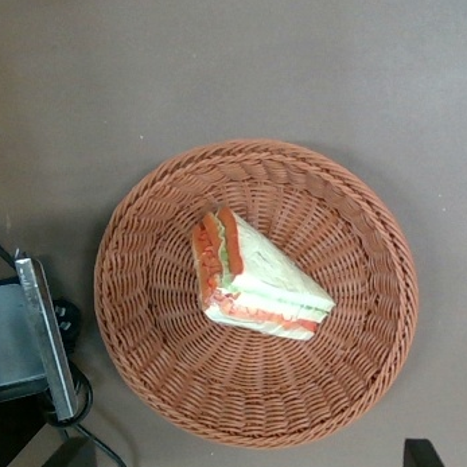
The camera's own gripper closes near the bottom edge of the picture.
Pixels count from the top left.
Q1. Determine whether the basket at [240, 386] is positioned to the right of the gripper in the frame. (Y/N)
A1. N

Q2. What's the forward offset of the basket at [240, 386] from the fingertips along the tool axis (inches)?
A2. roughly 14.2 inches

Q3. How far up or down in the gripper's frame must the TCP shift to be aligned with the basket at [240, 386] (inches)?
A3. down by 4.7 inches

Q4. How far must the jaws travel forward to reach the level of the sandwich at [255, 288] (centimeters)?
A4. roughly 23.9 centimeters

